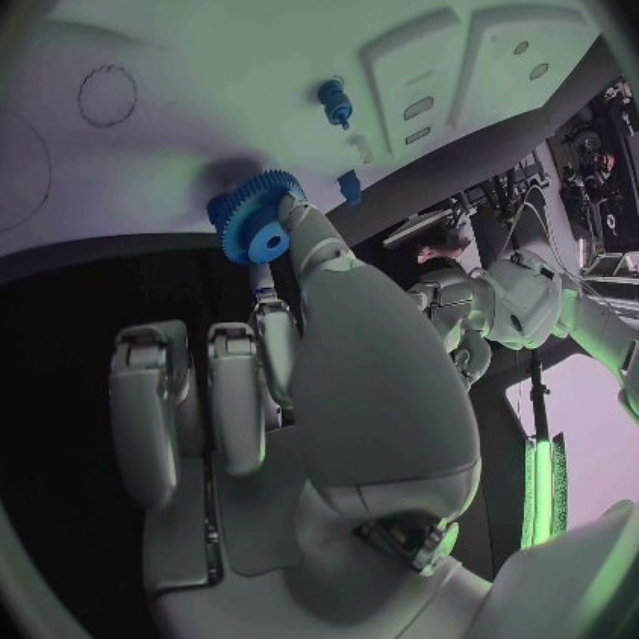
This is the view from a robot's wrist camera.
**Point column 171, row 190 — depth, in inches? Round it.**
It's roughly 4in from the lens.

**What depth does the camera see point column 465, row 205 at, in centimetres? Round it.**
Somewhere near 100cm.

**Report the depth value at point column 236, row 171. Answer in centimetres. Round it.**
Approximately 12cm.

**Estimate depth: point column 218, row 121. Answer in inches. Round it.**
I'd say 3in.

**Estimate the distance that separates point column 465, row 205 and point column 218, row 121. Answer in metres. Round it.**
They're about 1.41m apart.

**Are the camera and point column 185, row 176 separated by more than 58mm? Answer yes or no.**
Yes.

